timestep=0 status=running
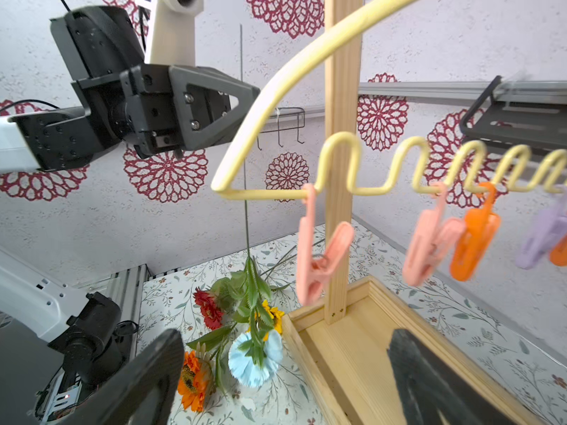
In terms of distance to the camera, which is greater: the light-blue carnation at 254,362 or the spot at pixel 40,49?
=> The spot at pixel 40,49.
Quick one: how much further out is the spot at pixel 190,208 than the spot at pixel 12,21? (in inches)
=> 11.1 inches.
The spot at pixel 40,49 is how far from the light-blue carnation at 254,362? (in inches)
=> 27.4 inches.
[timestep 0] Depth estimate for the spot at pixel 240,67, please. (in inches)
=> 25.1 inches.
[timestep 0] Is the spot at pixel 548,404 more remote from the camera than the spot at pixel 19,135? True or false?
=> True.
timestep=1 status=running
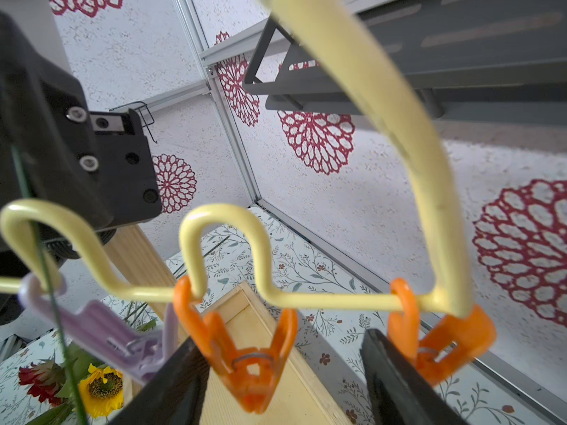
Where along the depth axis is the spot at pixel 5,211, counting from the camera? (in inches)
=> 2.9 inches.
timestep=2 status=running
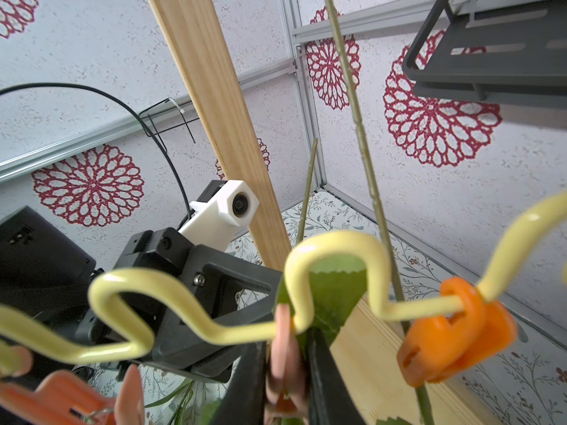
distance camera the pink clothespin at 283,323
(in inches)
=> 3.2 inches.
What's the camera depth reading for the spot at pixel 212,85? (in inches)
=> 8.8 inches.
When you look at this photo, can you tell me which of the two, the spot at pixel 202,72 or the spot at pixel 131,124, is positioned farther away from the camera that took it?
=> The spot at pixel 131,124.
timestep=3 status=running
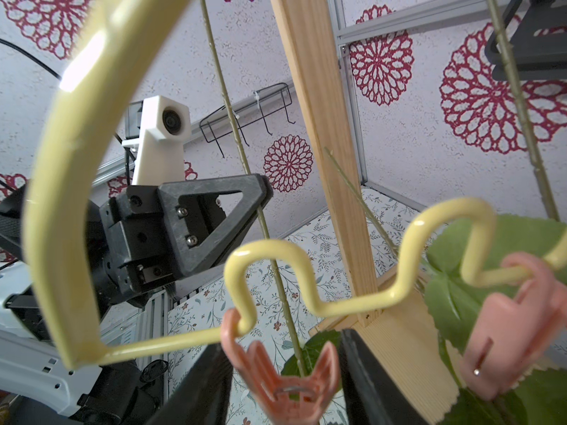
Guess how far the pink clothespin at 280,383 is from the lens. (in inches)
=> 3.7 inches.
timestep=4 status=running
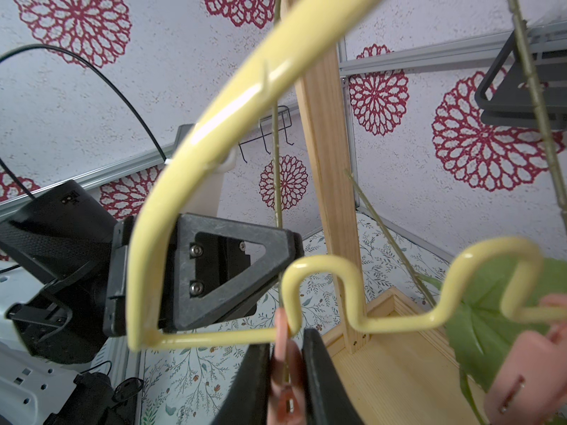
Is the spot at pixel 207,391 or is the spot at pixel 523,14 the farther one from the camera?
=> The spot at pixel 207,391.
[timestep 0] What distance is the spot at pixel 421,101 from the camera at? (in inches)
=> 23.4 inches.
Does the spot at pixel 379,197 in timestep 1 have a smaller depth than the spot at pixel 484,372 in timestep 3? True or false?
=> False.
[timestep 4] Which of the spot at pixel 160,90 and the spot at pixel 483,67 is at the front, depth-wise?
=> The spot at pixel 483,67.
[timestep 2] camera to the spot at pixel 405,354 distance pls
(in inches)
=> 3.8 inches.
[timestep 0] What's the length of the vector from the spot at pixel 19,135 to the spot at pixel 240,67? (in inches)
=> 20.4 inches.
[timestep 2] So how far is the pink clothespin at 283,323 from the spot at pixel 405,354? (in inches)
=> 2.2 inches.
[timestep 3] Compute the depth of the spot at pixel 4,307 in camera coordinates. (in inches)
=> 8.6 inches.
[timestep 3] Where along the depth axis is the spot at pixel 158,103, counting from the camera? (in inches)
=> 7.3 inches.
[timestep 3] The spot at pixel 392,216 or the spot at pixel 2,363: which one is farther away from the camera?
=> The spot at pixel 392,216.
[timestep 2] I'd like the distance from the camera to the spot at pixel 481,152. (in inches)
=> 14.6 inches.
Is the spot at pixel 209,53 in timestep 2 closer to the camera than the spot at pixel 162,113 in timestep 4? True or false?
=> True.
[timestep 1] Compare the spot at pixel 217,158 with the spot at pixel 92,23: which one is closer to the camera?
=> The spot at pixel 92,23.
